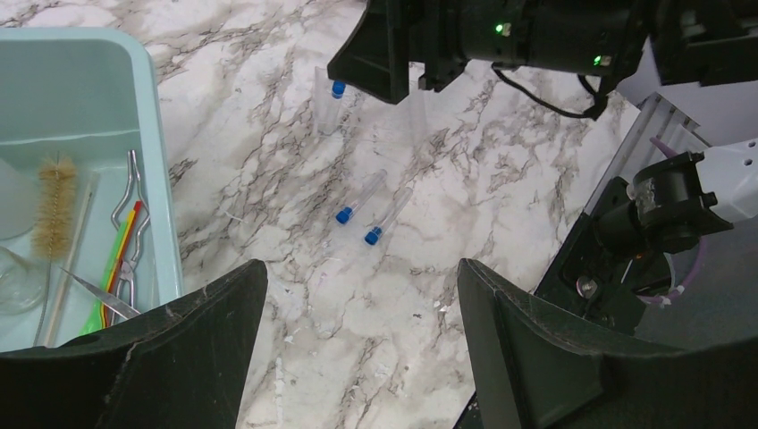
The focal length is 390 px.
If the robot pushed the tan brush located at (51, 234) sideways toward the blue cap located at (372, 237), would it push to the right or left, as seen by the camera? Right.
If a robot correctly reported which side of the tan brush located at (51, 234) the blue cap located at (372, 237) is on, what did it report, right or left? Right.
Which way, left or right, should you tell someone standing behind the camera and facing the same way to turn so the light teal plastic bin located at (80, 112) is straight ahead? Left.
